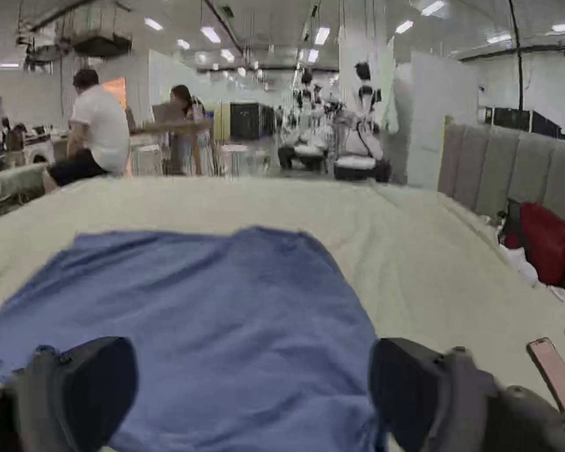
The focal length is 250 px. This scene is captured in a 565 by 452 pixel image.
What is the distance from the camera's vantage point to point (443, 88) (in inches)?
93.63

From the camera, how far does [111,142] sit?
1377 mm

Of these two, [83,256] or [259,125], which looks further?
[259,125]

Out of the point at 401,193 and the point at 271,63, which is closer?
the point at 401,193

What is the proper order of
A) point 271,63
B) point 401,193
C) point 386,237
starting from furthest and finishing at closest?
1. point 271,63
2. point 401,193
3. point 386,237

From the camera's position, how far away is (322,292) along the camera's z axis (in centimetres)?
37.9

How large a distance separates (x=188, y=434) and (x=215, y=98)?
8.769 meters

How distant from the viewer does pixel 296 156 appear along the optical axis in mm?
3651

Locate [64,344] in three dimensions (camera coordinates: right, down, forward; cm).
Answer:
(-29.1, 16.6, 22.2)

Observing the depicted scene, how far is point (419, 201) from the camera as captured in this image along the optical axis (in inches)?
35.83

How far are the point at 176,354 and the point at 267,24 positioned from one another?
8.940 m

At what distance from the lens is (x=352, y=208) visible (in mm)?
793

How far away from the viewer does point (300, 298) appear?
372 mm

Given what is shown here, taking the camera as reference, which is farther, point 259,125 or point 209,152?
point 259,125

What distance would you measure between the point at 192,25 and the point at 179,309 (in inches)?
324.65

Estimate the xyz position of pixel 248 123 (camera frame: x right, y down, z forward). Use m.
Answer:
(-1.039, -3.250, 7.402)

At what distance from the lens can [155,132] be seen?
173.2 cm

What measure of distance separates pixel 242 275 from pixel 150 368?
219mm

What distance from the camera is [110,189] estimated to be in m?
0.933

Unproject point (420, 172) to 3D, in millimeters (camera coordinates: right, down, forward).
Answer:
(1782, -666, 2865)

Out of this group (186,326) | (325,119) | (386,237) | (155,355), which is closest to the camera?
(155,355)

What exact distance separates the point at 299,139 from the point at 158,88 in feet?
16.922

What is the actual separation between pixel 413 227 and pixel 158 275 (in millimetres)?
670
